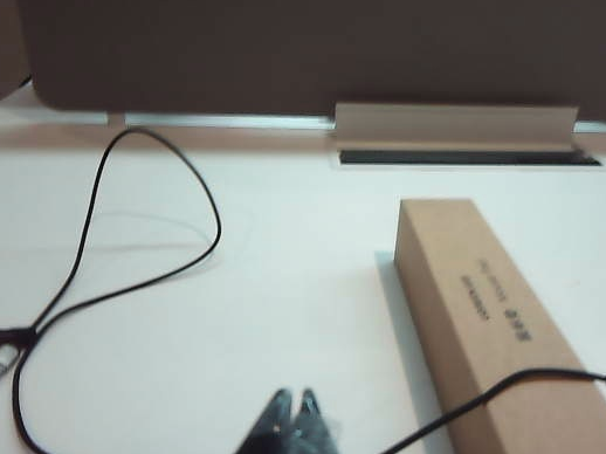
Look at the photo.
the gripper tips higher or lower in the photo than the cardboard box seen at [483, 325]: Lower.
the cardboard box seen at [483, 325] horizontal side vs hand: Right.
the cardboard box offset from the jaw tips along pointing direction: 184 mm.
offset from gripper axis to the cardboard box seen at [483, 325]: Right: 92 mm, down: 149 mm.
